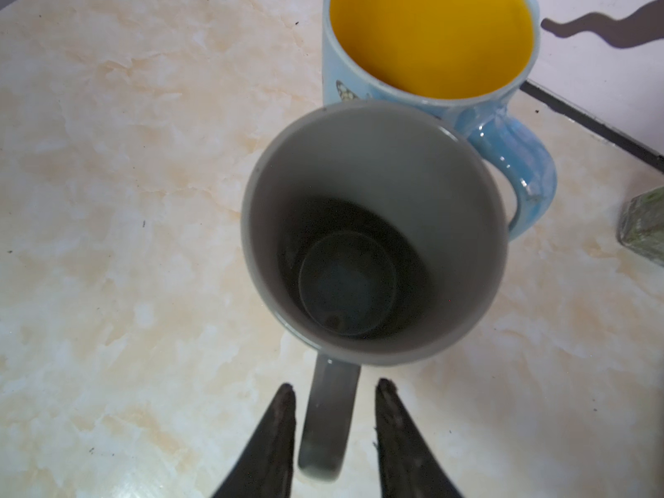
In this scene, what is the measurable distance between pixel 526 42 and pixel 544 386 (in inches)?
7.16

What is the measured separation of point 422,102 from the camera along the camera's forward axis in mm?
94

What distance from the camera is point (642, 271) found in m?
0.20

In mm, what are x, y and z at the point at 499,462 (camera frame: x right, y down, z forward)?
(98, 116, 168)

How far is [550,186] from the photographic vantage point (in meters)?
0.11

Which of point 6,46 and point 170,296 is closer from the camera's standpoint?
point 170,296

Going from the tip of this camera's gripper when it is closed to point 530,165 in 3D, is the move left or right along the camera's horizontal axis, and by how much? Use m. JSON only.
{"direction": "right", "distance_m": 0.076}

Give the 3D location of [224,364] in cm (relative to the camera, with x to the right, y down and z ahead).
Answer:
(-6.7, 6.7, 17.8)

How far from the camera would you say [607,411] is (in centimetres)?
17.6

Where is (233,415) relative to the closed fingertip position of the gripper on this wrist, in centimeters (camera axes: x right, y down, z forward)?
(-5.8, 4.6, 7.5)

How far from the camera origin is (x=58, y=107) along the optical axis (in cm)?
22.6

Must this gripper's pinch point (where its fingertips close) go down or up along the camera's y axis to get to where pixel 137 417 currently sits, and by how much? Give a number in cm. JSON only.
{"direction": "down", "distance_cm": 4.7}

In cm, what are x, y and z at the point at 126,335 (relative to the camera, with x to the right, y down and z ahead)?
(-13.1, 5.1, 18.1)

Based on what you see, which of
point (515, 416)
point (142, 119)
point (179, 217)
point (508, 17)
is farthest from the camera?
point (142, 119)

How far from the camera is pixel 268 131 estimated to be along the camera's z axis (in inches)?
8.83

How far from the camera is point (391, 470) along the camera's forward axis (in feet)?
0.25

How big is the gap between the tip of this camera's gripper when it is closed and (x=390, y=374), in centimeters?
9.5

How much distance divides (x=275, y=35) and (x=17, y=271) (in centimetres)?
26.5

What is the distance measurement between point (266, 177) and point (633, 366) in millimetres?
253

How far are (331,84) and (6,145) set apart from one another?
27.4 cm

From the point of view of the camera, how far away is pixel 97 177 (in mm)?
210

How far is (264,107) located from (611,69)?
295 mm

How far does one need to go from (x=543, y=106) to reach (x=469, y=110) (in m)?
0.21

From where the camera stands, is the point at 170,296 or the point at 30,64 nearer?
the point at 170,296

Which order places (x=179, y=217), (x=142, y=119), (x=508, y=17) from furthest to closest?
(x=142, y=119), (x=179, y=217), (x=508, y=17)

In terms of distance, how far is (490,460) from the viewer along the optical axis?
16.8cm

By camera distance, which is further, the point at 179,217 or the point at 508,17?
the point at 179,217
